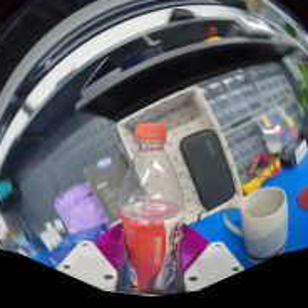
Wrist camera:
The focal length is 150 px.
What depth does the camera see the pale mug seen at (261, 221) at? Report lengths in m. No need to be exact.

around 0.12 meters

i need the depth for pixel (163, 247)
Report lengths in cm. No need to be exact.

around 10 centimeters

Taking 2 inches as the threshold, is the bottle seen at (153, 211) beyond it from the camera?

yes

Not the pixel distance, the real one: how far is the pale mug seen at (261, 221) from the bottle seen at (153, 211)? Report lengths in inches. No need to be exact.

around 5 inches

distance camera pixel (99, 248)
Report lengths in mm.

around 82 millimeters

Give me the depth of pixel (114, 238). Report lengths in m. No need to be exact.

around 0.10 meters

